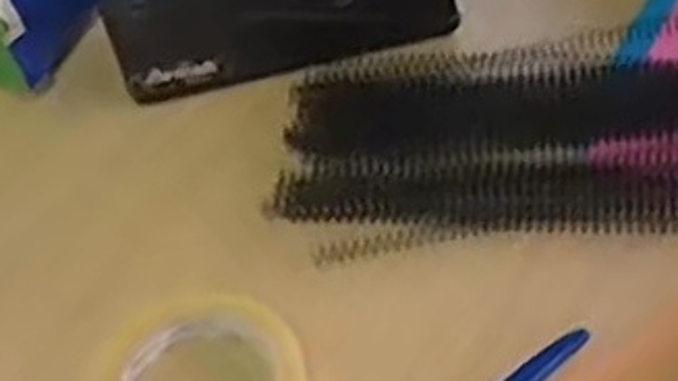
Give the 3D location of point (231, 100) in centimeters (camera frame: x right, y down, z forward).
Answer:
(-6.3, -5.3, 77.9)

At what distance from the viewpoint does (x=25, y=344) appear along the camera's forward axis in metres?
0.705

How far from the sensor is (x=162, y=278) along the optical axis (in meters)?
0.718

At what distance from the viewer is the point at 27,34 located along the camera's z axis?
78.5cm

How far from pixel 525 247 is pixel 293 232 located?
0.427 feet

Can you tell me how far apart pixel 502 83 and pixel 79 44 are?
0.255 metres

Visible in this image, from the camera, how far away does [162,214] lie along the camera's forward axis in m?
0.740

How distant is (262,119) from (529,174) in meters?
0.162

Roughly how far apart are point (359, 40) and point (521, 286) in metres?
0.192

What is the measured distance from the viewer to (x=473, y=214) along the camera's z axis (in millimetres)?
733

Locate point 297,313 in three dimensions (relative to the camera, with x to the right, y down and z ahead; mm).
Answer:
(-21, 65, 700)

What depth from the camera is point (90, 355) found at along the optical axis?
0.705m

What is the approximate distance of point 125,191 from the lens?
0.745 metres

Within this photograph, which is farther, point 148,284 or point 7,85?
point 7,85

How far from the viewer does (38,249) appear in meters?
0.726

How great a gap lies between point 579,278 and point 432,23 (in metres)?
0.200

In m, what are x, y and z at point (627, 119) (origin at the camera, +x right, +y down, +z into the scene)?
(0.171, -0.042, 0.760)

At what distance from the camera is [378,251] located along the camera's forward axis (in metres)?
0.731

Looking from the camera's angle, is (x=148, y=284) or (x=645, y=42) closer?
(x=148, y=284)

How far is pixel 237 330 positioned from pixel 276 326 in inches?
0.81
